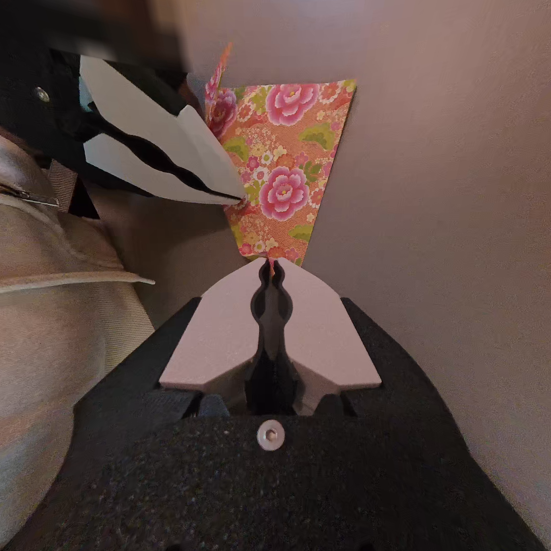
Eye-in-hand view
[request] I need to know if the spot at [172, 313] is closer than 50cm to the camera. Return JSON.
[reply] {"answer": true}
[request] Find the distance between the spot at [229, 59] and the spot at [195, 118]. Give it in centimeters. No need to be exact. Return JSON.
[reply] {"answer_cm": 9}
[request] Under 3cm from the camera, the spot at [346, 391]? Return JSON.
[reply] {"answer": false}
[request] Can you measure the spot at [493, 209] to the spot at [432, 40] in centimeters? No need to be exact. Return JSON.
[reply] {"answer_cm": 9}
